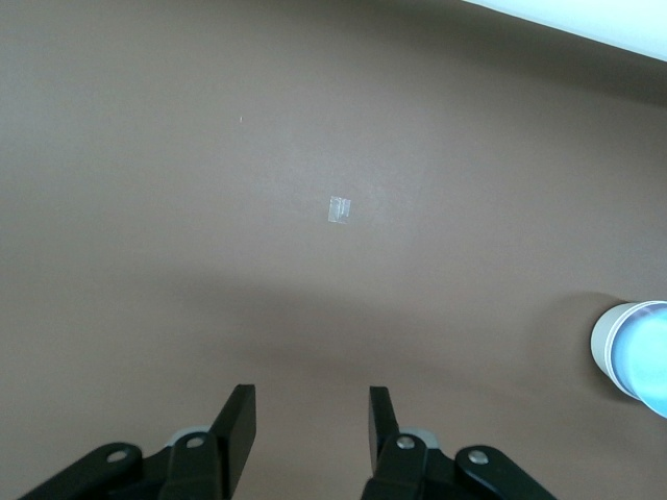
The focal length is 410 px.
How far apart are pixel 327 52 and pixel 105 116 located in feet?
0.891

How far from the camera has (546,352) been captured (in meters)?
0.504

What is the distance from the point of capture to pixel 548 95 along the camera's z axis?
0.482 m

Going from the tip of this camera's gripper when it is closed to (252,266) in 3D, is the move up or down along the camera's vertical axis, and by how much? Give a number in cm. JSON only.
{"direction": "up", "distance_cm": 4.8}

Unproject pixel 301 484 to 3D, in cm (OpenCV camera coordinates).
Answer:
(-4.4, 29.1, 50.7)

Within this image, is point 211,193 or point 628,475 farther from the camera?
point 628,475

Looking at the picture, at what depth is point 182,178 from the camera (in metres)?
0.479

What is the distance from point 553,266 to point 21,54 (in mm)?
680

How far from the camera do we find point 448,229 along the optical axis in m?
0.491

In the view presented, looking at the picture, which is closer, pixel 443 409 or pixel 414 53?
pixel 414 53

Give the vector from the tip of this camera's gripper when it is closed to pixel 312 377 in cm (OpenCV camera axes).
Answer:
(-2.0, 9.0, 33.5)

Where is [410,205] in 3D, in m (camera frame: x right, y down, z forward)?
(0.088, -0.059, 0.487)

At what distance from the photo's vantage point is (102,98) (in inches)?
18.49

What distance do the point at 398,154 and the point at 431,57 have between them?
0.120m

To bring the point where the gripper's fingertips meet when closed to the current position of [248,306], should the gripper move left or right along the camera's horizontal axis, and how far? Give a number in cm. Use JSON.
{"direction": "left", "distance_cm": 9.7}

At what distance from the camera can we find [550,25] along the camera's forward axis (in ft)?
1.578

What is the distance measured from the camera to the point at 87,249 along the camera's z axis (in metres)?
0.482

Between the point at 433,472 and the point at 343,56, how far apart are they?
467mm

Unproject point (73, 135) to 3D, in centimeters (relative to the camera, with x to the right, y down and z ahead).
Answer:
(-31.1, -14.0, 47.2)

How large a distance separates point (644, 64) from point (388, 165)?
331mm

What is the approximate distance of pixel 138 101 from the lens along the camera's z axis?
47.1 centimetres

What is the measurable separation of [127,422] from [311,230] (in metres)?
0.330

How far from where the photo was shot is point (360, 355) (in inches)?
19.63

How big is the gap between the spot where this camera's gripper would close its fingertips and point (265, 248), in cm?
33.8
